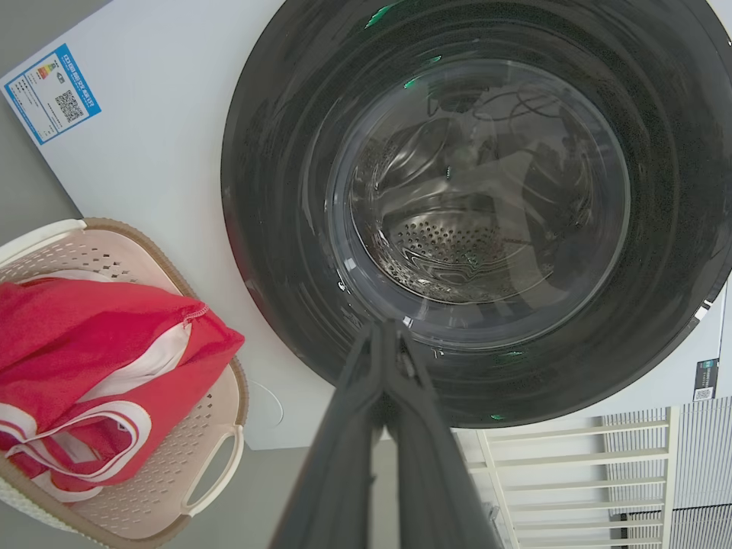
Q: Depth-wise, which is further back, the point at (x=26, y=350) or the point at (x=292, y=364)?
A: The point at (x=292, y=364)
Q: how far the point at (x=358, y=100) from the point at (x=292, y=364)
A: 33.2 centimeters
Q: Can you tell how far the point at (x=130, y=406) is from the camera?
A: 33.6 centimeters
